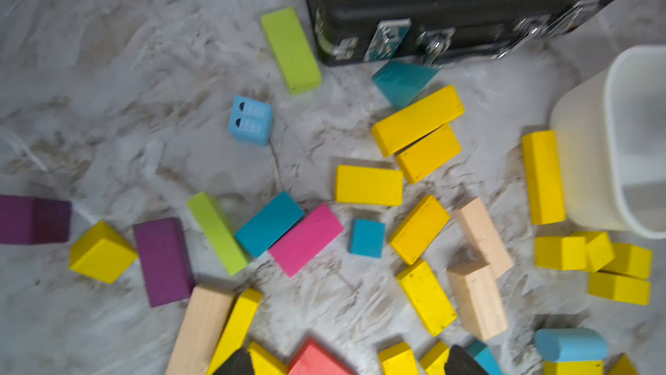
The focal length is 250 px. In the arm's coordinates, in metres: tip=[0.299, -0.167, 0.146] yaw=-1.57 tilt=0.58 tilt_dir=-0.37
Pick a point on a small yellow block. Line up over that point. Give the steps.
Small yellow block: at (101, 254)
Spot straight below the gripper: (314, 286)
Gap right in the image ≈ -0.154 m
Gap up in the image ≈ 0.031 m
Image right, in the arm's axes = (cos(yaw), sin(yaw)) = (cos(-1.57), sin(-1.57)) = (0.001, -1.000)
Image up, in the arm's axes = (-sin(yaw), cos(yaw)) = (1.000, 0.001)
Move = gap right * image right + gap up * image up = -0.154 * (0.001, -1.000) + 0.031 * (1.000, 0.001) = (0.031, 0.154) m
New position = tip + move = (0.299, -0.167) + (0.031, 0.154) = (0.330, -0.013) m
Length of the move = sqrt(0.031^2 + 0.154^2) = 0.157 m
Lined up to begin with (within 0.02 m)? 0.157 >= 0.02, so no
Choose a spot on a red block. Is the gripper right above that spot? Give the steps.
Red block: at (317, 371)
Spot straight below the gripper: (314, 286)
Gap right in the image ≈ 0.002 m
Gap up in the image ≈ -0.061 m
Image right, in the arm's axes = (cos(yaw), sin(yaw)) = (cos(-1.57), sin(-1.57)) = (0.001, -1.000)
Image up, in the arm's axes = (-sin(yaw), cos(yaw)) = (1.000, 0.001)
Move = gap right * image right + gap up * image up = 0.002 * (0.001, -1.000) + (-0.061) * (1.000, 0.001) = (-0.061, -0.002) m
New position = tip + move = (0.299, -0.167) + (-0.061, -0.002) = (0.238, -0.169) m
Length of the move = sqrt((-0.061)^2 + (-0.002)^2) = 0.061 m
Lined up (within 0.02 m)? 0.061 >= 0.02, so no
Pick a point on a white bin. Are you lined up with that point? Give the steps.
White bin: at (634, 122)
Spot straight below the gripper: (314, 286)
Gap right in the image ≈ 0.391 m
Gap up in the image ≈ 0.174 m
Image right, in the arm's axes = (cos(yaw), sin(yaw)) = (cos(-1.57), sin(-1.57)) = (0.001, -1.000)
Image up, in the arm's axes = (-sin(yaw), cos(yaw)) = (1.000, 0.001)
Move = gap right * image right + gap up * image up = 0.391 * (0.001, -1.000) + 0.174 * (1.000, 0.001) = (0.174, -0.391) m
New position = tip + move = (0.299, -0.167) + (0.174, -0.391) = (0.473, -0.558) m
Length of the move = sqrt(0.174^2 + (-0.391)^2) = 0.428 m
Lined up (within 0.02 m)? 0.428 >= 0.02, so no
